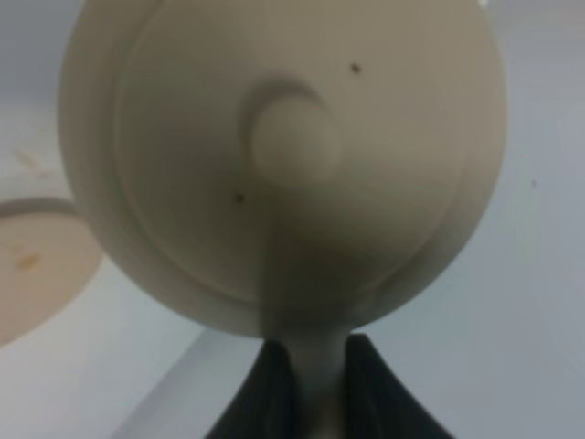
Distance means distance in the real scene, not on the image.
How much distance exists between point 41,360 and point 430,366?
1.124 ft

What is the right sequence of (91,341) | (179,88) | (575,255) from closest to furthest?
(179,88) < (91,341) < (575,255)

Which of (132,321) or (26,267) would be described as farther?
(132,321)

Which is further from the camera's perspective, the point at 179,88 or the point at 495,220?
the point at 495,220

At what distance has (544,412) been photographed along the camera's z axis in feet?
1.72

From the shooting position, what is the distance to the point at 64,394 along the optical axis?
0.42 m

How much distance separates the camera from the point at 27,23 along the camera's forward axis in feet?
0.59

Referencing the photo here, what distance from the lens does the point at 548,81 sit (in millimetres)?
469

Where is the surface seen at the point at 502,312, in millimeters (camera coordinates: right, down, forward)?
(195, 82, 512)

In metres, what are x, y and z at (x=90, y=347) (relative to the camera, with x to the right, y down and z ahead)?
(-0.139, 0.087, 0.387)

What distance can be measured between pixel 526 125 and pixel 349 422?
436 millimetres

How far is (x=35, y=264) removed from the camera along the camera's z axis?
0.913ft

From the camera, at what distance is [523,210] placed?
491 millimetres

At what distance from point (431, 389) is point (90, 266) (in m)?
0.36

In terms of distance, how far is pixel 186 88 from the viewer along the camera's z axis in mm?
147

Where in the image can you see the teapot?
[282,155]

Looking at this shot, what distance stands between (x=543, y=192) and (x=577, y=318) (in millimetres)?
121

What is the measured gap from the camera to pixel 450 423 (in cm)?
53.3
